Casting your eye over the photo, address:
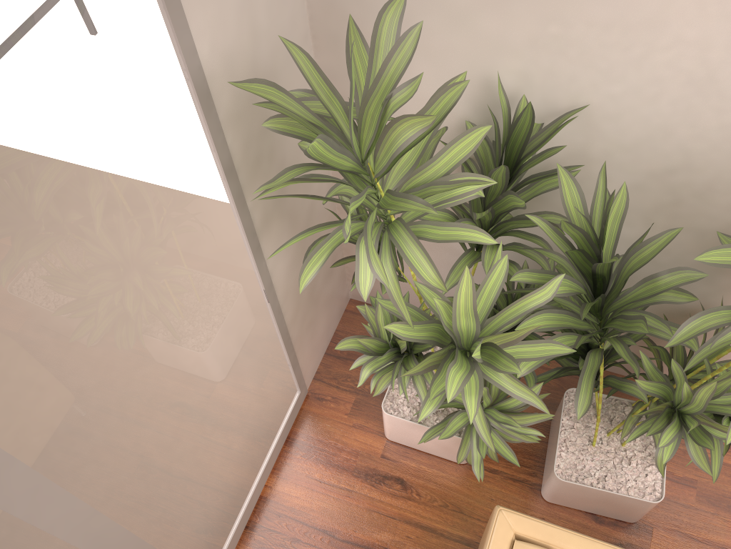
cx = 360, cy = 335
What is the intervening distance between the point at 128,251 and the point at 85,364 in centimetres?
28

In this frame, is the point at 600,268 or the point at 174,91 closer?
the point at 174,91

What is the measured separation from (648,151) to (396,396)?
1382 mm

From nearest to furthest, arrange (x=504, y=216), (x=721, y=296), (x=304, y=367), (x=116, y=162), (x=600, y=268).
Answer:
(x=116, y=162), (x=600, y=268), (x=504, y=216), (x=721, y=296), (x=304, y=367)

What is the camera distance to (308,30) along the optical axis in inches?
81.7

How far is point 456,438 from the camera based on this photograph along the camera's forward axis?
266cm

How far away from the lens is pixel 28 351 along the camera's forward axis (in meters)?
1.28

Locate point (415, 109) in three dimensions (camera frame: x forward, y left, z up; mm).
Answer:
(2194, -192, 786)

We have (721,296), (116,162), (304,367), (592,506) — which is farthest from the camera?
(304,367)

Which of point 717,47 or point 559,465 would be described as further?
point 559,465

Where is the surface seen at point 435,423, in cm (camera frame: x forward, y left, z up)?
(271, -32, -38)

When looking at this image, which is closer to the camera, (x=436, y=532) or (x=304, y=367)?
(x=436, y=532)

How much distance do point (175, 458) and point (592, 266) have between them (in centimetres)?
140

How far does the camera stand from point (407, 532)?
2.76 meters

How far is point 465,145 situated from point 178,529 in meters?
1.57

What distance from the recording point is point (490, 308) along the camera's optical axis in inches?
67.4

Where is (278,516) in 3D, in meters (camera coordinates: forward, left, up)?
(2.84, 0.37, -0.81)

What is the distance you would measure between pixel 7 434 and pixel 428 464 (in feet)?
6.46

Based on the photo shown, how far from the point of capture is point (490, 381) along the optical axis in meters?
1.78

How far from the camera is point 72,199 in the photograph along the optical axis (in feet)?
4.20

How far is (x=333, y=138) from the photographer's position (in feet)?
5.13

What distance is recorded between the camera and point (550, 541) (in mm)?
1939

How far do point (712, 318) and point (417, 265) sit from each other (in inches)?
27.8
